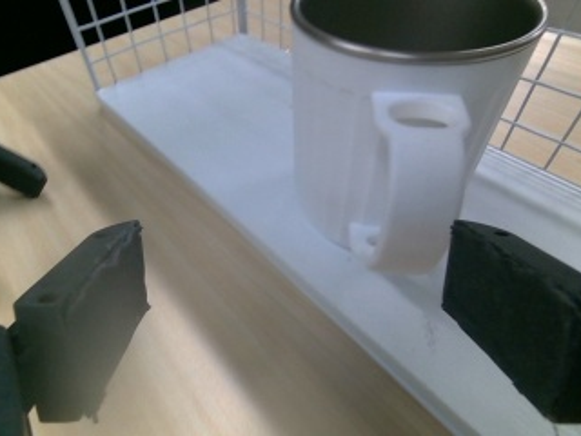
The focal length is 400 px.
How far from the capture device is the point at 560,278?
0.072 metres

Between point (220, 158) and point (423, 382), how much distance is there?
16.6cm

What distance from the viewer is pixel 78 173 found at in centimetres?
26.4

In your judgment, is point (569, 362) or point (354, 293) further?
point (354, 293)

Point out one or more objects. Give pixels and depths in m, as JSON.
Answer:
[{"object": "mug", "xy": [365, 137], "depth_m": 0.142}]

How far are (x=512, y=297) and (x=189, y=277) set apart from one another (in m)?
0.159

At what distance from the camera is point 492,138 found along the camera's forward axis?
26.7 cm

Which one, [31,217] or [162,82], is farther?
[162,82]

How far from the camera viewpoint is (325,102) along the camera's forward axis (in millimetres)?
144

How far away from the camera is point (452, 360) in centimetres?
16.1

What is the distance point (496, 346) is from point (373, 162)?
0.264 ft

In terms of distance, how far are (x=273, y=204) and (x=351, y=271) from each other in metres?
0.059

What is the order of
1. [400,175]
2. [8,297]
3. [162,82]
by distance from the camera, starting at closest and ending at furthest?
1. [400,175]
2. [8,297]
3. [162,82]

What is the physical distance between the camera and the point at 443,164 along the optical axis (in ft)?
0.376

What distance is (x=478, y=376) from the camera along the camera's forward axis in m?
0.157

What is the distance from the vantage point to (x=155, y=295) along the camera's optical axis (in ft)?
0.649

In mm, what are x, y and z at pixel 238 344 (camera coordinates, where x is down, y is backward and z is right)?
(58, -180, -24)

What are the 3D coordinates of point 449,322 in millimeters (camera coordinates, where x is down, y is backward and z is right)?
(44, -172, 67)
